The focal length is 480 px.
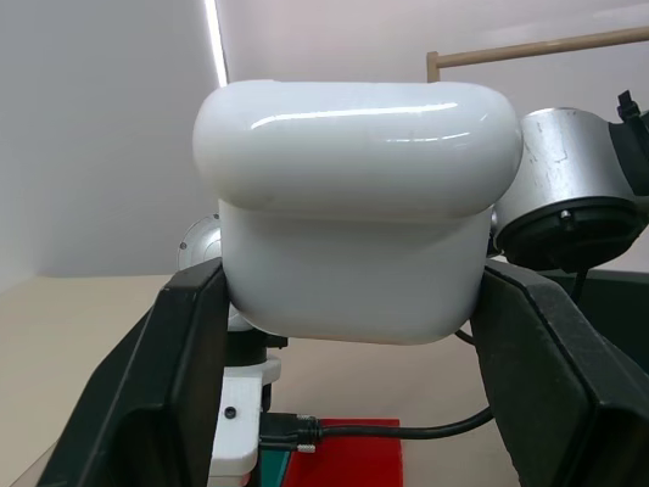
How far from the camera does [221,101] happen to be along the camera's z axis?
7.4cm

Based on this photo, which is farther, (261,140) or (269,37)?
(269,37)

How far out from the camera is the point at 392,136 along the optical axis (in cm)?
7.1

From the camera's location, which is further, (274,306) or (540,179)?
(540,179)

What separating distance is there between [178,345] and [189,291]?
0.051 ft

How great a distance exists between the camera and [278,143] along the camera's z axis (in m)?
0.071

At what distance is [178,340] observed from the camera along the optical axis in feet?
0.220

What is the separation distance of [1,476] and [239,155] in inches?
15.87

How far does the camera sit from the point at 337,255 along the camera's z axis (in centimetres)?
8.7

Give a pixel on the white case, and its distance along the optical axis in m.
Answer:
(354, 217), 0.079 m

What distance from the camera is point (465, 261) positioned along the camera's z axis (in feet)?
0.278

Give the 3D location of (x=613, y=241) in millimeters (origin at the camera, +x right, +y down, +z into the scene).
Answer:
(137, -1, 232)

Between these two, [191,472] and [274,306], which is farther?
[274,306]

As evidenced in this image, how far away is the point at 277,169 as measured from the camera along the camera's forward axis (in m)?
0.073

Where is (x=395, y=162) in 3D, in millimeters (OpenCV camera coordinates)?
(10, -12, 71)

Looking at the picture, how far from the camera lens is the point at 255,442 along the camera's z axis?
20.6cm

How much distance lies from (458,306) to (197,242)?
0.679 feet
